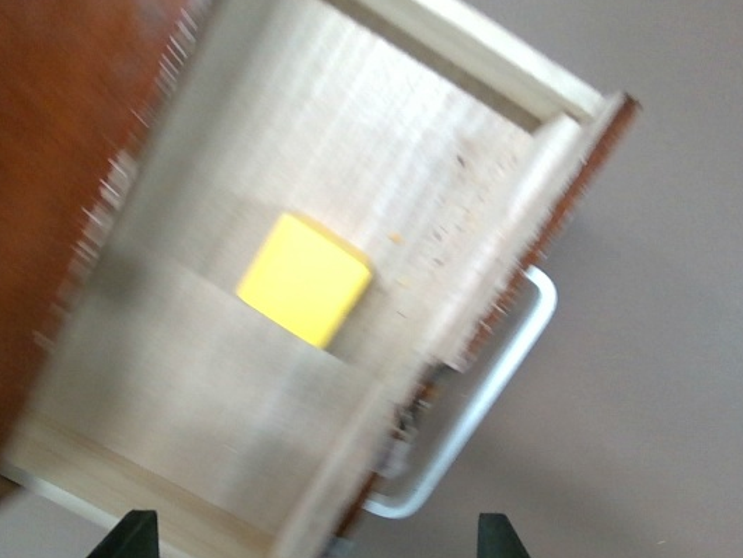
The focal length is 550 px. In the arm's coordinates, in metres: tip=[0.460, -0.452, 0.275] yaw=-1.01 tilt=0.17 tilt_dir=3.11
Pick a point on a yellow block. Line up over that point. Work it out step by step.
Yellow block: at (307, 276)
Going straight down, the gripper lands at: (363, 362)
Gap right in the image ≈ -0.022 m
Gap up in the image ≈ 0.060 m
Image right, in the arm's axes = (cos(yaw), sin(yaw)) = (cos(-1.01), sin(-1.01)) = (0.532, -0.847)
Image up, in the arm's axes = (-sin(yaw), cos(yaw)) = (0.847, 0.532)
Move = gap right × image right + gap up × image up = -0.022 × (0.532, -0.847) + 0.060 × (0.847, 0.532) = (0.039, 0.051) m
Target = tip + move = (0.460, -0.452) + (0.039, 0.051) = (0.499, -0.401) m
Distance to move = √(0.039² + 0.051²) = 0.064 m
Lined up before moving (within 0.02 m)? 0.064 ≥ 0.02, so no
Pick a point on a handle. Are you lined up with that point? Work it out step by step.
Handle: at (397, 506)
Going straight down, the gripper lands at: (363, 362)
Gap right in the image ≈ 0.021 m
Gap up in the image ≈ -0.079 m
Image right, in the arm's axes = (cos(yaw), sin(yaw)) = (cos(-1.01), sin(-1.01)) = (0.532, -0.847)
Image up, in the arm's axes = (-sin(yaw), cos(yaw)) = (0.847, 0.532)
Move = gap right × image right + gap up × image up = 0.021 × (0.532, -0.847) + (-0.079) × (0.847, 0.532) = (-0.056, -0.060) m
Target = tip + move = (0.460, -0.452) + (-0.056, -0.060) = (0.404, -0.512) m
Distance to move = √((-0.056)² + (-0.060)²) = 0.082 m
Lined up (within 0.02 m)? 0.082 ≥ 0.02, so no
